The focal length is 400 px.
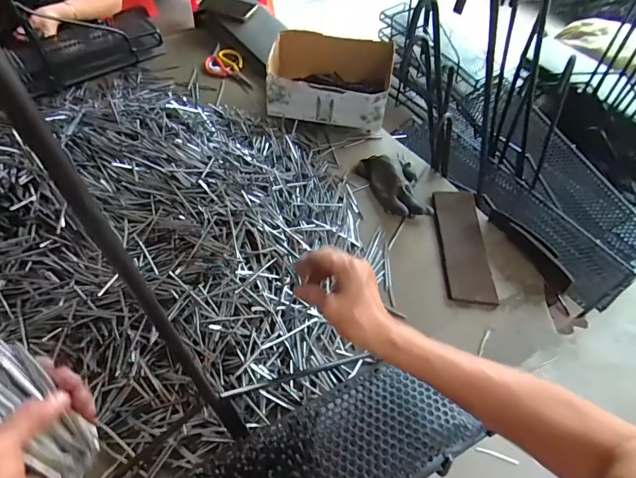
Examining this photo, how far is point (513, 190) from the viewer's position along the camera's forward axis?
1007mm

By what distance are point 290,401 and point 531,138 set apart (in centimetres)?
72.6

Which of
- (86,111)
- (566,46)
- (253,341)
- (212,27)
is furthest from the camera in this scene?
(566,46)

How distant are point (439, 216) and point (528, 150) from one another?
0.941ft

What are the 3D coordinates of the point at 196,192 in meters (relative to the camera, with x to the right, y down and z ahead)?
(-0.223, -0.085, 0.729)

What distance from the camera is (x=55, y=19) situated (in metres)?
1.066

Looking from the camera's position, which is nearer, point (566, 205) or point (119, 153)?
point (119, 153)

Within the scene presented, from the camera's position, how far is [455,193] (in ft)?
2.629

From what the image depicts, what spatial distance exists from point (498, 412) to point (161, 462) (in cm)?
44.4

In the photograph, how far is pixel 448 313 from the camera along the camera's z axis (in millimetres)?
682

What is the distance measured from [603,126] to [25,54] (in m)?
1.573

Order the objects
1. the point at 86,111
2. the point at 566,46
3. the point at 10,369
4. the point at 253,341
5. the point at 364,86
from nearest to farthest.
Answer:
the point at 10,369
the point at 253,341
the point at 86,111
the point at 364,86
the point at 566,46

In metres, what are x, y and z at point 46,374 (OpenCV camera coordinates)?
(-0.215, 0.107, 0.315)

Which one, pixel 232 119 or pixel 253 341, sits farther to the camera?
pixel 232 119

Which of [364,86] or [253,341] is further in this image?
[364,86]

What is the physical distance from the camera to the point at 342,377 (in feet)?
2.021

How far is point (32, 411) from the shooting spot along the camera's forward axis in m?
0.284

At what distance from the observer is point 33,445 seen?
295mm

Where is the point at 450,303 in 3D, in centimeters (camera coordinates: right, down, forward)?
(23.1, 11.2, 69.2)

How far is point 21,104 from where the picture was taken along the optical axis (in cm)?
14.2

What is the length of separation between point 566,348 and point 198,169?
118.5 cm

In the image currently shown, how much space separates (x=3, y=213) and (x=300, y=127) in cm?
60.2

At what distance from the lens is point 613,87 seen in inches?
45.48
